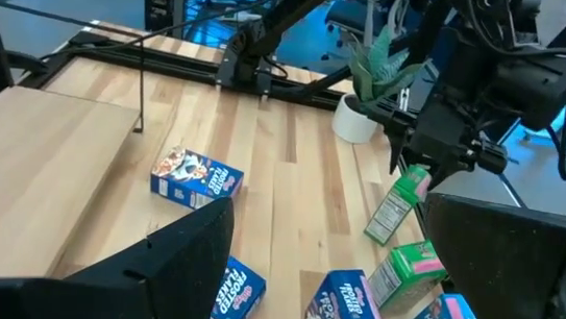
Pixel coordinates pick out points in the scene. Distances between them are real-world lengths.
The point at (154, 74) and the point at (242, 88) are 196mm apart.
Relative to the camera, the point at (242, 88) sits at a depth of 784mm.
The picture puts the point at (154, 74) at a depth of 763mm.
The distance between the lens and the point at (389, 260) is 403mm.
